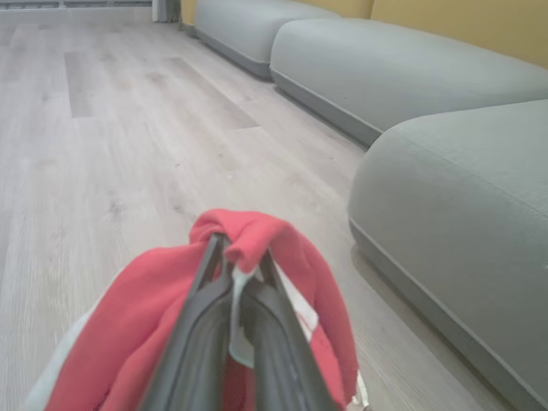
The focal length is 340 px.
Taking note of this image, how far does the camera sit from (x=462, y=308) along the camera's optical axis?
1.944 ft

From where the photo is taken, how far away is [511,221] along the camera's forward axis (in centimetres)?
50.8

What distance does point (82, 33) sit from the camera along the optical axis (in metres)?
2.81

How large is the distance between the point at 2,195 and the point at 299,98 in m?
1.30

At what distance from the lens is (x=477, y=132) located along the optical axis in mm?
626

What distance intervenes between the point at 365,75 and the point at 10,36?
9.776 ft

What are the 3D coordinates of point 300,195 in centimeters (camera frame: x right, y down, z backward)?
(7.9, -3.4, -108.4)

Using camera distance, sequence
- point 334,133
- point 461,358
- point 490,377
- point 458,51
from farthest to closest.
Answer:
point 334,133 → point 458,51 → point 461,358 → point 490,377

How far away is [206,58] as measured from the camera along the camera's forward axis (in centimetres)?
238.2

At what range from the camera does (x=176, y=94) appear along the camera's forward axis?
172.8 cm

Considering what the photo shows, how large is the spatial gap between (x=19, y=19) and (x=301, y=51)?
307.0 cm

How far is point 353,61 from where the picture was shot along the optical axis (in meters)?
1.31

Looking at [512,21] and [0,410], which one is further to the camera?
[512,21]

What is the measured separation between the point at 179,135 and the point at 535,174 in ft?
3.80

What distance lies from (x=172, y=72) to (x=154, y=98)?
18.81 inches

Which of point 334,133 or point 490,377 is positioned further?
point 334,133

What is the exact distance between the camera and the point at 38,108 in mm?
1443

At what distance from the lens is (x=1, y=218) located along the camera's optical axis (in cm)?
85.4

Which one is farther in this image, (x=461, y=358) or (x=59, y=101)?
(x=59, y=101)

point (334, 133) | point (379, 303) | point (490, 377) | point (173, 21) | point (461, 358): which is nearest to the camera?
point (490, 377)

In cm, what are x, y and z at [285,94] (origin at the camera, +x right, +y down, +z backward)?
(5.5, -61.3, -186.4)

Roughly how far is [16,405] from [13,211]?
584 millimetres

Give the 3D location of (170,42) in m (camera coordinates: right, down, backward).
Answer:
(-0.865, -1.366, -2.726)
